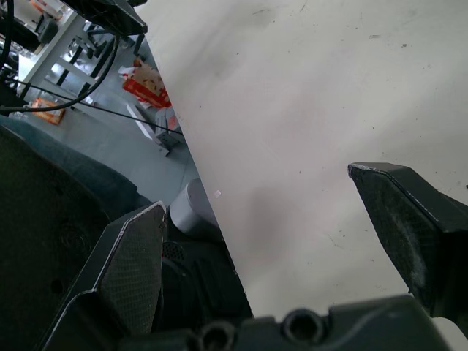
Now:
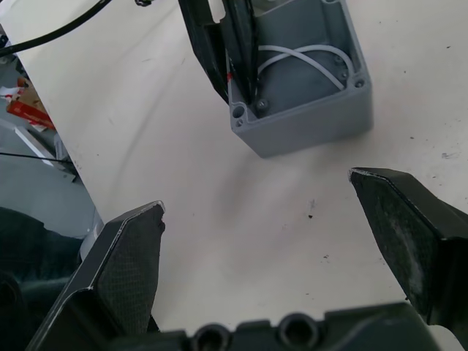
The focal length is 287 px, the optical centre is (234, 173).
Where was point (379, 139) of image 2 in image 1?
out of view
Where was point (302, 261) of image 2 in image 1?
hidden
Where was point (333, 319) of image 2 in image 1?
on the gripper
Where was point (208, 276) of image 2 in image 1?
[316, 263]
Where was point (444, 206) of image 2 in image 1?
on the gripper
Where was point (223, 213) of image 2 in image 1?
[343, 194]
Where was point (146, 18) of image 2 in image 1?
out of view
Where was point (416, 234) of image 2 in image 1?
on the gripper
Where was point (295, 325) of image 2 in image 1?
on the gripper
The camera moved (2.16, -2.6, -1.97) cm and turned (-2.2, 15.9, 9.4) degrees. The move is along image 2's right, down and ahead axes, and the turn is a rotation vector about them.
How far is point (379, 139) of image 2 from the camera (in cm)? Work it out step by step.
In image 1: out of view, so can't triangulate
Estimated depth ≈ 16.1 cm
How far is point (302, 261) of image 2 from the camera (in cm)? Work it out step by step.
In image 1: hidden, so can't triangulate
Estimated depth ≈ 15.4 cm
